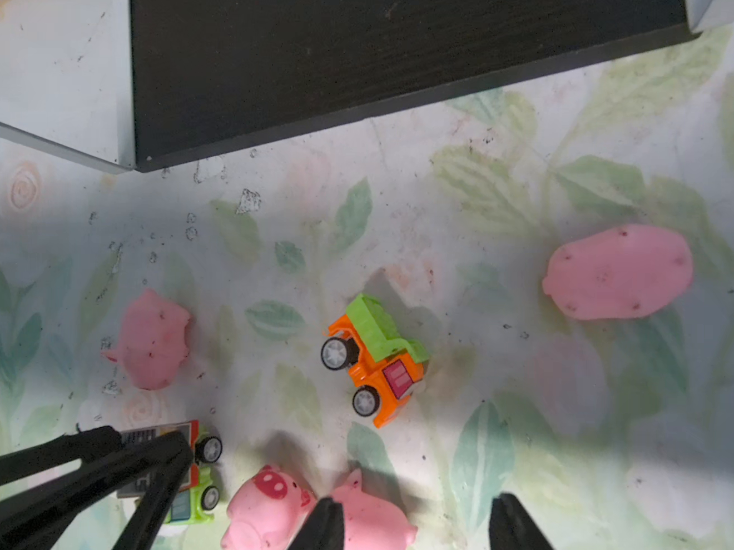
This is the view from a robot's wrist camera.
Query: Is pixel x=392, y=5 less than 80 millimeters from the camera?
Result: nope
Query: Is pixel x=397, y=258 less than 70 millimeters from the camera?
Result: nope
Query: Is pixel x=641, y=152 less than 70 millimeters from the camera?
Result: nope
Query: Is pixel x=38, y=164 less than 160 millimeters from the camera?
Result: nope
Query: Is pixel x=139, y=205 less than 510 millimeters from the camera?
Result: yep
